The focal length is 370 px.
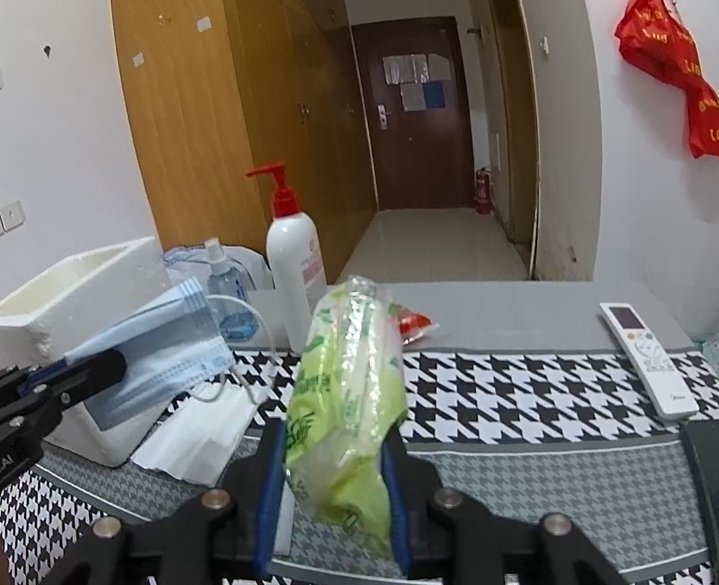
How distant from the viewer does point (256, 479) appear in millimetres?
81

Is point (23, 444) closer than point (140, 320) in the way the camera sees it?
Yes

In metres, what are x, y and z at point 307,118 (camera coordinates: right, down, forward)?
(-0.275, -1.003, 1.943)

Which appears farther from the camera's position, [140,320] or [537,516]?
[537,516]

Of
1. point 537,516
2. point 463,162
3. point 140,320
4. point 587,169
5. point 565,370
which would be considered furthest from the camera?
point 463,162

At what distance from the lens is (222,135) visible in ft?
4.305

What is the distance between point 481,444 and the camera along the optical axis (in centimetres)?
25.6

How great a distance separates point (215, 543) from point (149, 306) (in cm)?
13.8

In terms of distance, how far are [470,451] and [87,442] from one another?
0.325m

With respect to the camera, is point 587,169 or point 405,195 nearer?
point 587,169

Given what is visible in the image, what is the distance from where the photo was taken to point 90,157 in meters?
1.135

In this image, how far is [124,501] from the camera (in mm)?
224

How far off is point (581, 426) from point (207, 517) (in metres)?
0.292

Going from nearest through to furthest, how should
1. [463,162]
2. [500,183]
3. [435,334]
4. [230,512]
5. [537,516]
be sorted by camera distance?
[230,512] → [537,516] → [435,334] → [500,183] → [463,162]

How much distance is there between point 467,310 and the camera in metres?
0.433

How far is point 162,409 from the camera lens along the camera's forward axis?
32.4 cm

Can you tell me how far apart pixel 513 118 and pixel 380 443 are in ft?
9.011

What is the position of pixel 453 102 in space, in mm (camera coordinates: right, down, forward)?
(946, -1893, 3241)

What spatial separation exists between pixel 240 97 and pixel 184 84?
27.3cm

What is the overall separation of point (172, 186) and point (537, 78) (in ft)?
6.017

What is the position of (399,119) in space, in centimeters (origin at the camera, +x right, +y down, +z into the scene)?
(42.4, -174.2, 343.1)

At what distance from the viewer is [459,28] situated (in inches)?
111.86

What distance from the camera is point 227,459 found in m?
0.262
